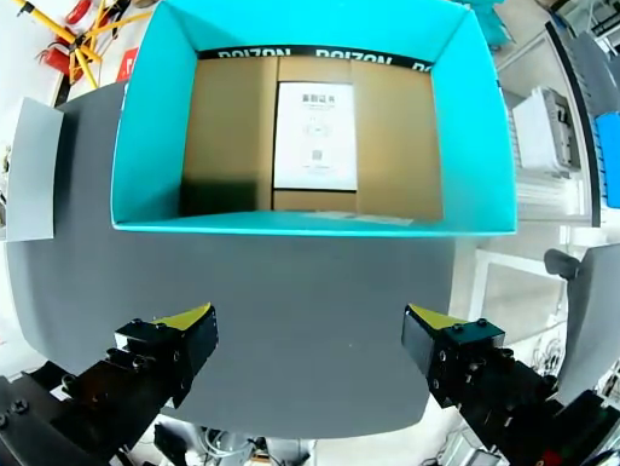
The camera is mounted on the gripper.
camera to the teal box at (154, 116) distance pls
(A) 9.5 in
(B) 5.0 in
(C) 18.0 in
(A)
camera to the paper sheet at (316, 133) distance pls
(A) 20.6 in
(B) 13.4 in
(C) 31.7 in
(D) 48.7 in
(B)
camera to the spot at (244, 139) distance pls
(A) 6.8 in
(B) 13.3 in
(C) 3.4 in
(B)
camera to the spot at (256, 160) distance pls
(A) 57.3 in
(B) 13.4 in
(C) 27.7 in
(B)
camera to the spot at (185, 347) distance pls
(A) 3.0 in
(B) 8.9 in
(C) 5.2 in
(A)
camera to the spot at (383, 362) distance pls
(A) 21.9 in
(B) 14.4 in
(B)
